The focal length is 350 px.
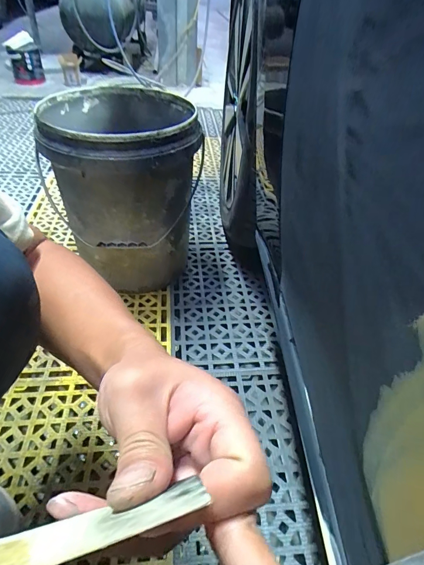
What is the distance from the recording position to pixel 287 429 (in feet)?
1.889

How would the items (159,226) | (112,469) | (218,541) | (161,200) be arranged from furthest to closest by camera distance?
(159,226), (161,200), (112,469), (218,541)

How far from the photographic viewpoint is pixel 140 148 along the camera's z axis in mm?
550

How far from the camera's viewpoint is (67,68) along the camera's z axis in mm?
1617

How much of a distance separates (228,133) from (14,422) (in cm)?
85.4

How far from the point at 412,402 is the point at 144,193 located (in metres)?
0.509

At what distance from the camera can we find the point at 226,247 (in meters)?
0.949

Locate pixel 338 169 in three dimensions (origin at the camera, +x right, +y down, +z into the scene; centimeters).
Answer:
(9.2, -8.1, 25.0)

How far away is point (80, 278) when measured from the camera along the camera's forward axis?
1.087 ft

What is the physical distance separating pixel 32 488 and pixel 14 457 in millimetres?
59

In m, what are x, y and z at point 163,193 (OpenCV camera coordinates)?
(-0.083, -0.152, 0.589)

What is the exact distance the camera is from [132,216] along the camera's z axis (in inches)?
25.07

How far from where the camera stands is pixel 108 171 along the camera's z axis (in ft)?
1.828

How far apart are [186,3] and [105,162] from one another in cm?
128.2

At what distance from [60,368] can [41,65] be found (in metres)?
1.687

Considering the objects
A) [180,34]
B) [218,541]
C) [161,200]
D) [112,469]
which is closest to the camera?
[218,541]

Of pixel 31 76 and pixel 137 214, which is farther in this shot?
pixel 31 76

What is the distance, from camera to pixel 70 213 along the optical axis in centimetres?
66.5

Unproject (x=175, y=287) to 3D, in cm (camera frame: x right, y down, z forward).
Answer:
(-8.4, 1.2, 80.6)

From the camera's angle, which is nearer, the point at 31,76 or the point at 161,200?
the point at 161,200

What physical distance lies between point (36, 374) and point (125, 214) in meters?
0.329

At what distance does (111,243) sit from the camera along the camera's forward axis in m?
0.663
